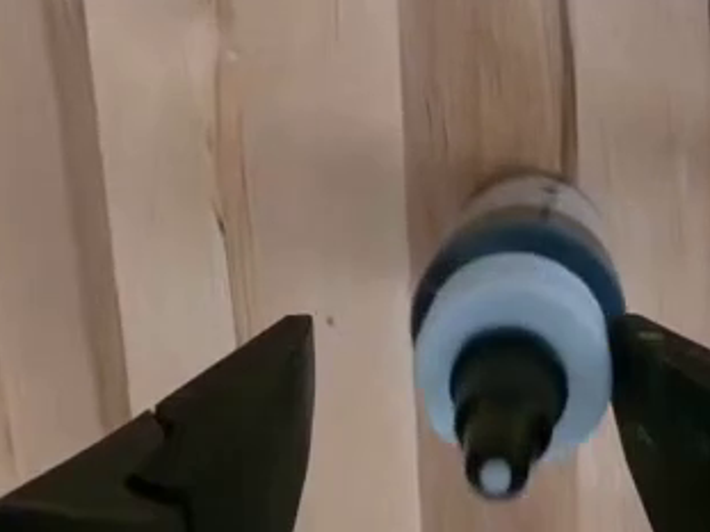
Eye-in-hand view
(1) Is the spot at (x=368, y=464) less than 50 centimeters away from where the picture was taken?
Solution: yes
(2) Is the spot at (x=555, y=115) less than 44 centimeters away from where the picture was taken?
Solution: yes
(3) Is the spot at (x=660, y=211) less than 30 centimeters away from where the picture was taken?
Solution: yes
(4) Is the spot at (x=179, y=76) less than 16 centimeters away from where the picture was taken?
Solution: no
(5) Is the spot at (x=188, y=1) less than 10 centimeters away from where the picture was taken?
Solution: no
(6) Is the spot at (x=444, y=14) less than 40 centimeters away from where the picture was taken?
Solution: yes
